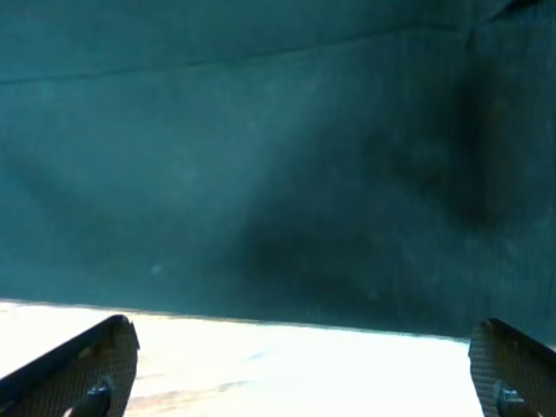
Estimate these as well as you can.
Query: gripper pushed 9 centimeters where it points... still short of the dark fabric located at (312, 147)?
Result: No
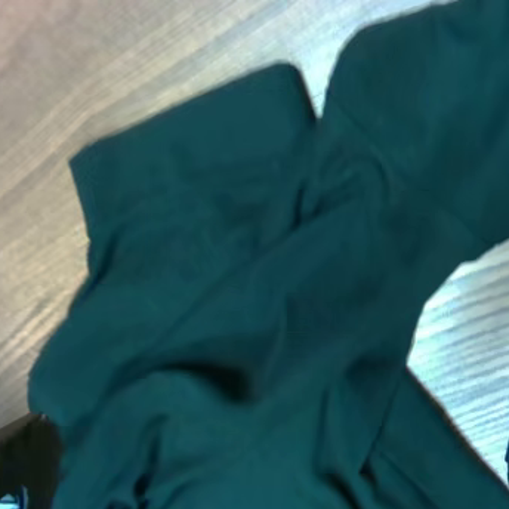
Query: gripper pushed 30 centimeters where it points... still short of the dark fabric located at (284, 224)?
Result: No
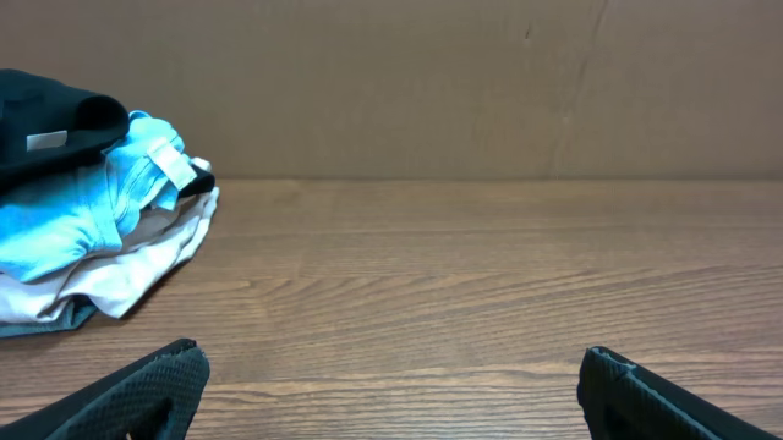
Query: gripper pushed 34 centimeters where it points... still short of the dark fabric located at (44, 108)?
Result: No
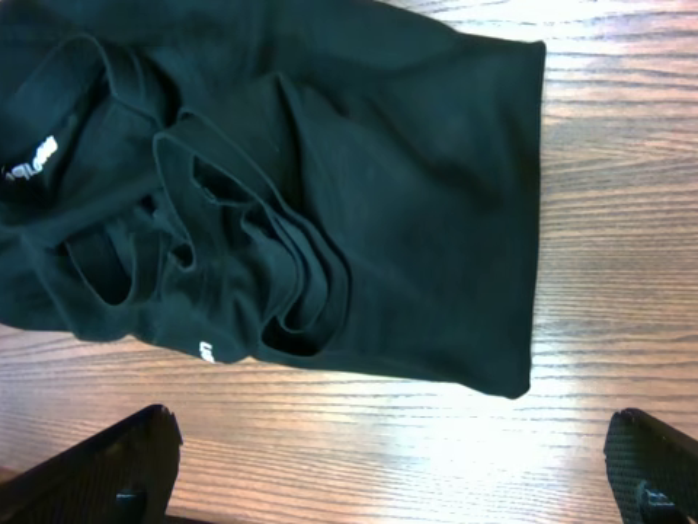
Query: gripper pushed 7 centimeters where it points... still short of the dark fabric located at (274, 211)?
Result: Yes
